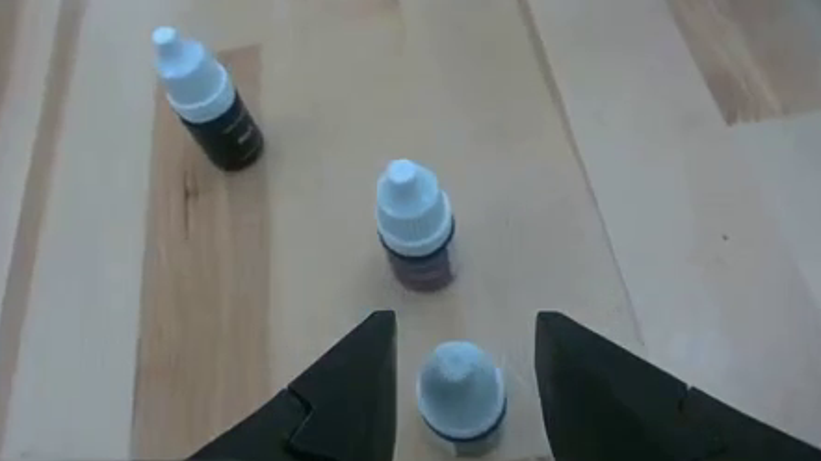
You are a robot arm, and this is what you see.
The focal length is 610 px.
<question>Counting pixel rows from the top of the image, which of the bottle at (210, 108) or the white cap at (413, 199) has the lower row index?
A: the bottle
B: the white cap</question>
<answer>A</answer>
<question>Would a person facing the camera need to reach to their right to get the bottle at (210, 108)?
A: no
B: yes</question>
<answer>B</answer>
<question>If the bottle at (210, 108) were pushed toward the right edge of the photo, would it get horizontally farther from the white cap at (413, 199)?
A: yes
B: no</question>
<answer>B</answer>
